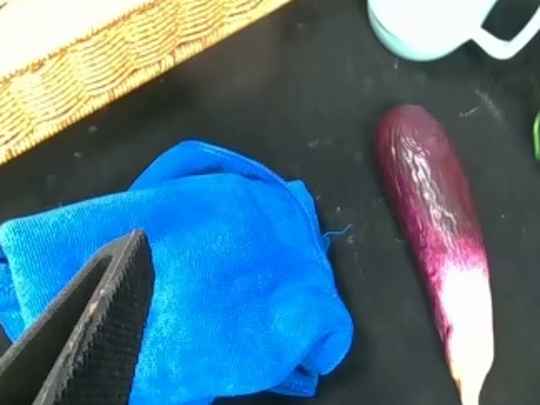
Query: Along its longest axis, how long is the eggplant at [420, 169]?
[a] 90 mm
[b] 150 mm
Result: [b] 150 mm
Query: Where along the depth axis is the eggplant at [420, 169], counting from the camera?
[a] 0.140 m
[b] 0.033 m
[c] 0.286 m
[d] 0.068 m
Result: [c] 0.286 m
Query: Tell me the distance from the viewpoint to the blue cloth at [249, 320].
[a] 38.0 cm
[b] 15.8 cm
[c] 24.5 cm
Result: [c] 24.5 cm
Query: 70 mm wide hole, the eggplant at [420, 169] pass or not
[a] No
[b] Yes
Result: [b] Yes
